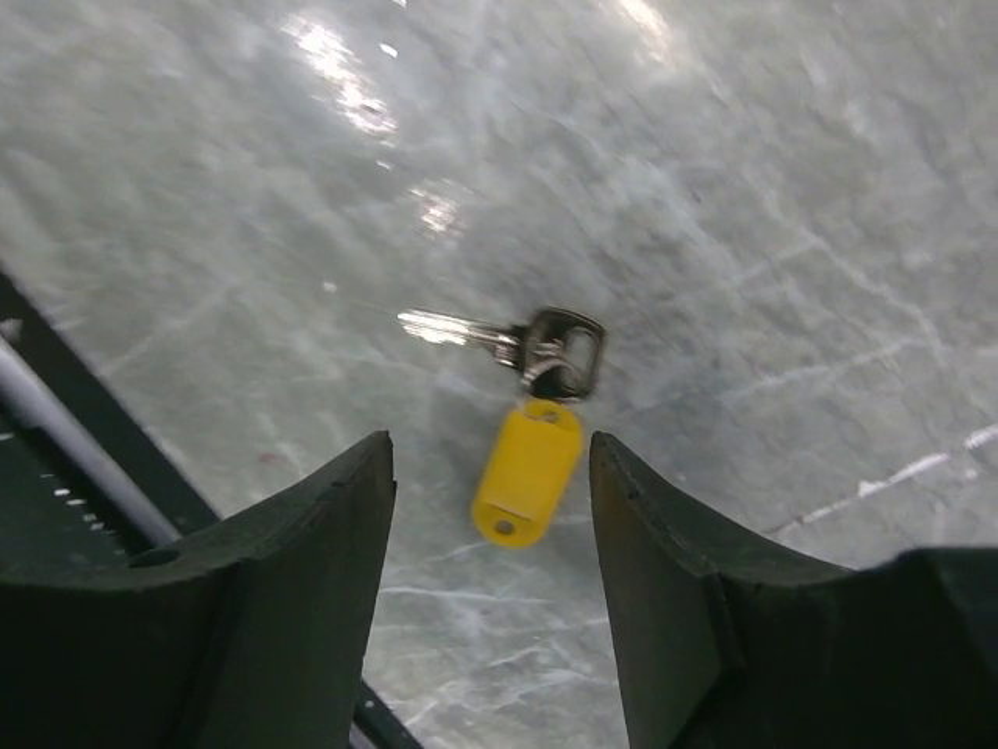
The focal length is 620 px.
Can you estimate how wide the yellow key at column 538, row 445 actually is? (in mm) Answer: 22 millimeters
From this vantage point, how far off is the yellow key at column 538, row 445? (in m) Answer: 0.165 meters
